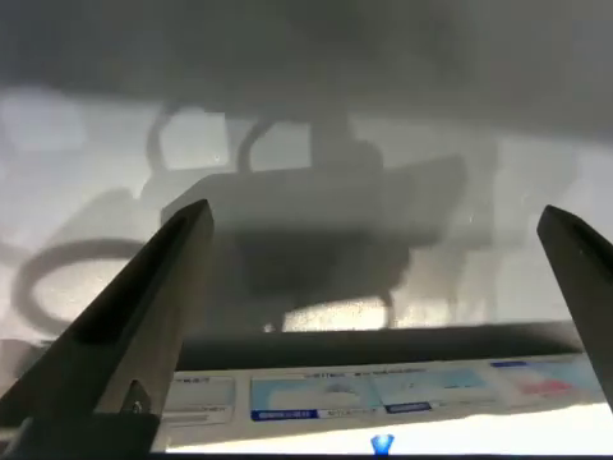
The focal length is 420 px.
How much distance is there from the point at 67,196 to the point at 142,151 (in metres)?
0.027

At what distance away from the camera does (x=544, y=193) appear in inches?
6.26

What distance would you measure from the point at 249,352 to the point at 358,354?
0.132 ft

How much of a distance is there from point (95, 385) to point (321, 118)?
0.108 meters

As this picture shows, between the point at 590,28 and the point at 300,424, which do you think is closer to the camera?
the point at 300,424

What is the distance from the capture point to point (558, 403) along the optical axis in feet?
0.408

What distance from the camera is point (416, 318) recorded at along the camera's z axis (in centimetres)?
15.7

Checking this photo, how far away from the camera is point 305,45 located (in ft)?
0.479

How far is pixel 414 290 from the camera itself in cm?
15.6

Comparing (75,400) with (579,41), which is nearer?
(75,400)

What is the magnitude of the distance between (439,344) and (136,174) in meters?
0.126

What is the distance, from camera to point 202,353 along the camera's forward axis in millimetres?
150

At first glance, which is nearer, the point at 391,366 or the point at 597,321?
the point at 597,321

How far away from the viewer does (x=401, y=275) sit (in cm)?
15.6

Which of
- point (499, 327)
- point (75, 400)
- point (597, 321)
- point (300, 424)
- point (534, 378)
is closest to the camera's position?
point (75, 400)

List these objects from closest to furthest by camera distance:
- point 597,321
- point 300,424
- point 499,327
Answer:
point 597,321
point 300,424
point 499,327

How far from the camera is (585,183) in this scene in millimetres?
161

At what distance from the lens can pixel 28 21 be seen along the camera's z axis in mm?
138

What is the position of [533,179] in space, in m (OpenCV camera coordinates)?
(0.090, -0.020, 0.158)

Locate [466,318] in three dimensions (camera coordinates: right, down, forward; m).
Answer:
(0.064, 0.035, 0.159)

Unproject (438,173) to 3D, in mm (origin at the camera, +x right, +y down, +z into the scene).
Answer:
(50, -21, 154)

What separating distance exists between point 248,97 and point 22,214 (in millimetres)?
81

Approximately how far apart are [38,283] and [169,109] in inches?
2.78
